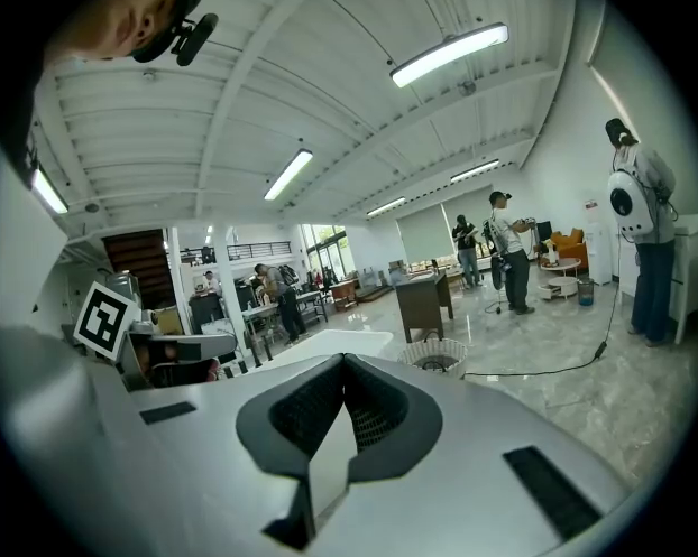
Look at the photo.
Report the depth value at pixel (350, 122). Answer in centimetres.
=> 170.9
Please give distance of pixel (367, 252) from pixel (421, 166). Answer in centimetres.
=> 316.9
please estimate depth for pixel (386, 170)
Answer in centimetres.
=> 315.4
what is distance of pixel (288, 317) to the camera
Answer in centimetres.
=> 314.2
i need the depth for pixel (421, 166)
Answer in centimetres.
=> 316.9
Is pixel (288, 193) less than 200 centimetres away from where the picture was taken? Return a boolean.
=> false
